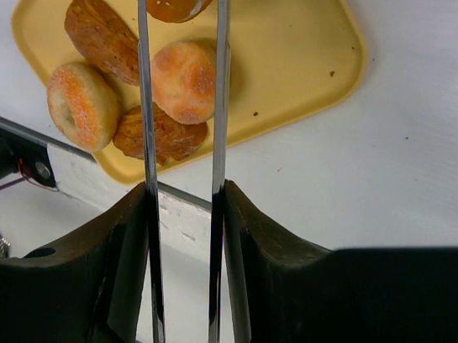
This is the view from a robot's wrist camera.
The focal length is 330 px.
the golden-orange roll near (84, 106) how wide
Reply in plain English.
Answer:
I'd estimate 8.4 centimetres.
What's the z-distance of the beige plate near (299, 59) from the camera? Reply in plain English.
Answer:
It's roughly 22.0 centimetres from the lens.
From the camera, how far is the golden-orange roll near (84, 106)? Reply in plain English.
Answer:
It's about 29.5 centimetres away.
